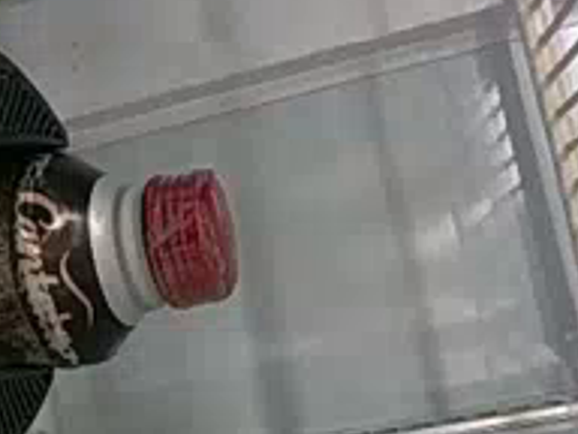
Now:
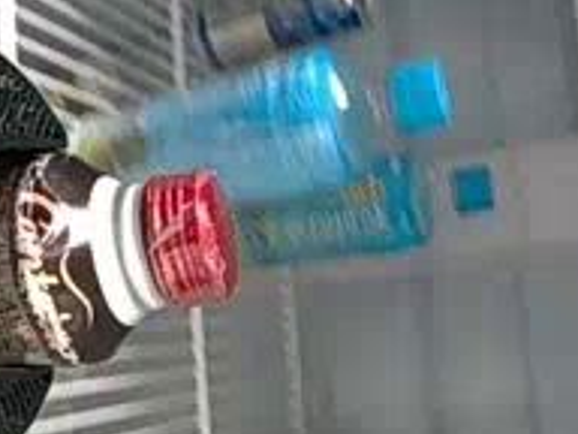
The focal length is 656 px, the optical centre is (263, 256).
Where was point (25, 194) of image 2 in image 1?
moved
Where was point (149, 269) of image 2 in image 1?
moved
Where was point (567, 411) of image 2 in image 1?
[472, 294]
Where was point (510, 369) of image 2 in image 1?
[377, 242]
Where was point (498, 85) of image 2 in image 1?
out of view
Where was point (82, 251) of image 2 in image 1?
moved
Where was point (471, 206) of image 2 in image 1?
out of view
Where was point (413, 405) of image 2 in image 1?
[230, 326]
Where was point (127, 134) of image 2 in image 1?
out of view
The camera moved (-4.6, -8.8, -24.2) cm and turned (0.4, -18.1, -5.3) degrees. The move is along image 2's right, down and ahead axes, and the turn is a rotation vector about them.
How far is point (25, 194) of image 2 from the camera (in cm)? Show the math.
Same point in image 1: it moved, so can't triangulate
Estimated depth: about 16.7 cm
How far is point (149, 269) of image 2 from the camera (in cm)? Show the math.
Same point in image 1: it moved, so can't triangulate
Estimated depth: about 17.9 cm
